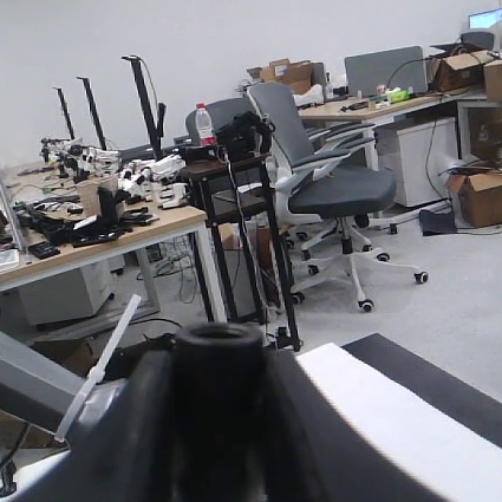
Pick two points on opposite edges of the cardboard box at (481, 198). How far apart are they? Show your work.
Actual size: about 29.8 cm
Endpoints: (479, 174), (484, 226)
Size in the image = sqrt((484 - 479)^2 + (226 - 174)^2) = 52 px
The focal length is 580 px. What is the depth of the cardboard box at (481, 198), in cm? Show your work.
Depth = focal length * actual size / size in the image = 580 * 29.8 / 52 = 332.4 cm
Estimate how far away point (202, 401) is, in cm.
10.8
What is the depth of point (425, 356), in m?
2.156
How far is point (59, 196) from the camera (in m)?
2.528
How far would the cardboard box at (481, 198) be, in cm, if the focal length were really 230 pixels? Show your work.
Depth = focal length * actual size / size in the image = 230 * 29.8 / 52 = 131.8 cm
